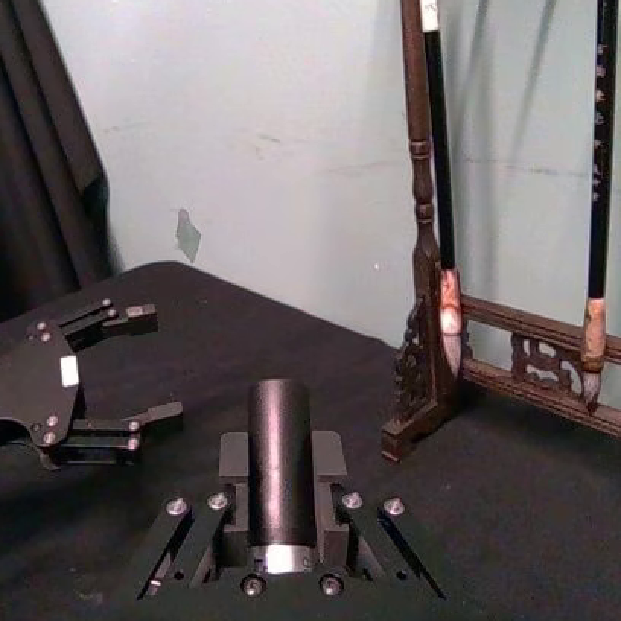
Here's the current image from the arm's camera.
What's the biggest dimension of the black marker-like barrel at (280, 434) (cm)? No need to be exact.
It comes to about 4 cm.

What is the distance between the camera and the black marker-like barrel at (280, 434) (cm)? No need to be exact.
Roughly 15 cm.

